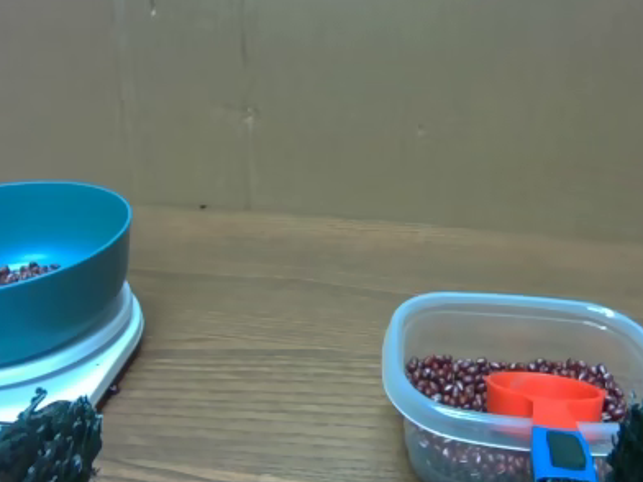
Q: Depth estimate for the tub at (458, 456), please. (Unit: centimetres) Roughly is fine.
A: About 27 centimetres.
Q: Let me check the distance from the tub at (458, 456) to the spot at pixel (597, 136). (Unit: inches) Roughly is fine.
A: I get 17 inches.
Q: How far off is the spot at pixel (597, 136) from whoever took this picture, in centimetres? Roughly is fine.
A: 55 centimetres or so.
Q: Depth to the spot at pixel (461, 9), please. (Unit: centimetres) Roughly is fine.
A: Around 52 centimetres.
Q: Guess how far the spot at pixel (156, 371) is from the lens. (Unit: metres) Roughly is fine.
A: Around 0.39 metres.
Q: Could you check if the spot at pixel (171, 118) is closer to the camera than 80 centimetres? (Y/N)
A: Y.
